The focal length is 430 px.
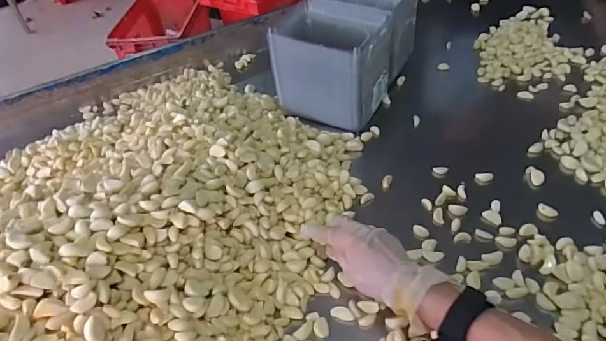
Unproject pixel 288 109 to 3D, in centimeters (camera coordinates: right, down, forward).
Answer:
(-2.6, -11.1, 77.8)

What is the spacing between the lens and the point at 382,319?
0.517 m

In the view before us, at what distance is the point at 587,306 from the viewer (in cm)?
49.4

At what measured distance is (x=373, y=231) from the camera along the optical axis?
19.30 inches

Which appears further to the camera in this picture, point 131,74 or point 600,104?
point 131,74

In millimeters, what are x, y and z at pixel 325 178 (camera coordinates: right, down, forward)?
(34, 12, 657)

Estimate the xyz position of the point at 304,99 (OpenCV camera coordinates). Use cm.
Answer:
(0.3, -12.6, 75.5)

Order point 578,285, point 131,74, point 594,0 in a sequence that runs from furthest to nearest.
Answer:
1. point 594,0
2. point 131,74
3. point 578,285

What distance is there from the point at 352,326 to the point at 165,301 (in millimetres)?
221

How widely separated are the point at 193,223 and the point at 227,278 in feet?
0.264

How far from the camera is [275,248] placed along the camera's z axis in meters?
0.569

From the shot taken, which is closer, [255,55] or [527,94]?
[527,94]

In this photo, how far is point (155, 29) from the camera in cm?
262.8

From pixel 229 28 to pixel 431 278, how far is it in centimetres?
73.9

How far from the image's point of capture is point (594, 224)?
0.584m

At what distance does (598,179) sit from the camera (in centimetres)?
63.4

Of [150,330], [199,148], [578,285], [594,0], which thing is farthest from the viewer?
[594,0]

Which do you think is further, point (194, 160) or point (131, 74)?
point (131, 74)

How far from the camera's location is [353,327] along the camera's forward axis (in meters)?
0.519

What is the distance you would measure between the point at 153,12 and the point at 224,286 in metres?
2.515

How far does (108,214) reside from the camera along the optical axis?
48.5 cm

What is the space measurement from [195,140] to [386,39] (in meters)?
0.348

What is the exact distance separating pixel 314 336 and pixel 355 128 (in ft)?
1.205
